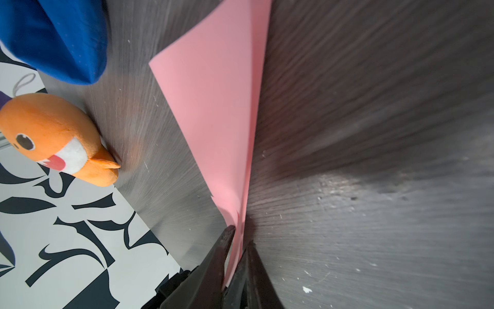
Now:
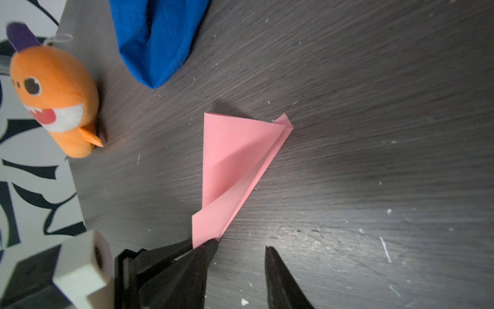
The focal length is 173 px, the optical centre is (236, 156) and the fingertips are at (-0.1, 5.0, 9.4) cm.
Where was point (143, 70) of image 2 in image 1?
[67, 66]
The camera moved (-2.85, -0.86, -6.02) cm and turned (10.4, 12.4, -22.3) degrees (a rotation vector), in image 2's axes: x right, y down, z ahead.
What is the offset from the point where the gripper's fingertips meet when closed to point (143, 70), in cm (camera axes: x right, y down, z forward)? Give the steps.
In image 1: (67, 66)
Lens distortion: small
With the camera's turn undone = (67, 66) rotated by (-10.4, -12.4, 22.3) degrees = (56, 17)
Shift in x = 56 - 143 = -87 px
Pixels from centre = 56 - 236 = -180 px
Depth = (focal length * move right - pixels from centre * move ahead) / shift = (173 * (-2.85) - (-180) * (-6.02)) / (-87) = (-493.05 - 1083.6) / (-87) = -1576.65 / (-87) = 18.1 cm
Right of the camera ~ -9.8 cm
Down from the camera ~ -8.4 cm
From the fingertips = (right, down, depth) - fingertips = (-9.8, -8.4, 18.1) - (-0.1, 5.0, 9.4) = (-9.7, -13.4, 8.7) cm
Would the fingertips close on that exact spot? no
